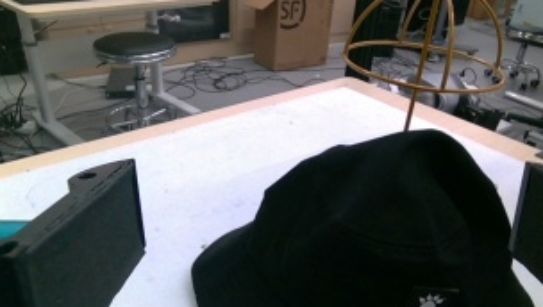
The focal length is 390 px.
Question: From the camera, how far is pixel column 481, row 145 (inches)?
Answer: Approximately 25.1in.

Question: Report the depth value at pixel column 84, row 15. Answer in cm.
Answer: Approximately 136.4cm.

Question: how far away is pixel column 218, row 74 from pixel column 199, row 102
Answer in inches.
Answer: Approximately 20.5in.

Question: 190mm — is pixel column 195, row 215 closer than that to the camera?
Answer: No.

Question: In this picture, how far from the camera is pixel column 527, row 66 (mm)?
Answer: Approximately 3046mm.

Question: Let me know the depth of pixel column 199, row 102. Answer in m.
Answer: Approximately 2.273m.

